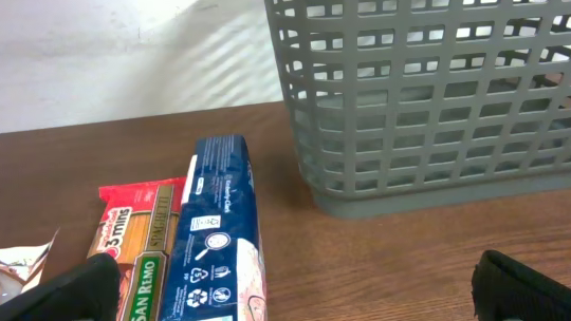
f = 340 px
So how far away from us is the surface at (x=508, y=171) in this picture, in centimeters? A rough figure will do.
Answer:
About 33 cm
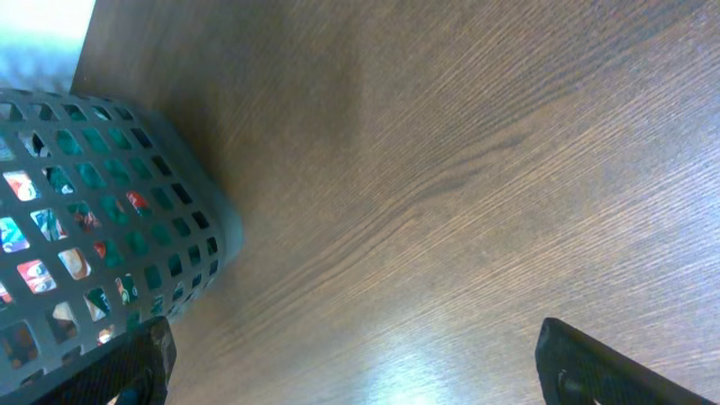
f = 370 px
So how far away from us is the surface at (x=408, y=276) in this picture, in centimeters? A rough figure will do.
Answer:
About 33 cm
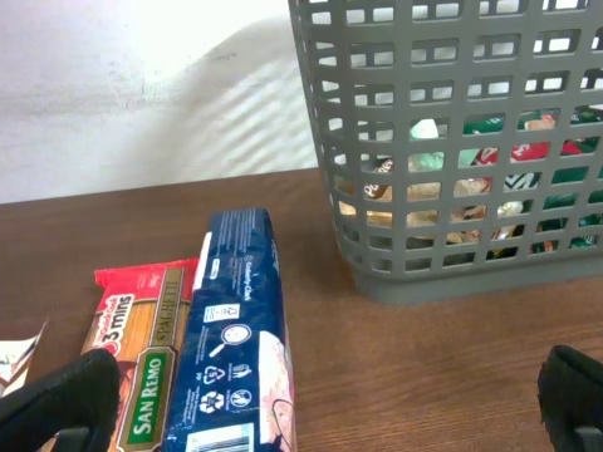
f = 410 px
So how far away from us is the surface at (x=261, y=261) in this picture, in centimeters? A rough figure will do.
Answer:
About 31 cm
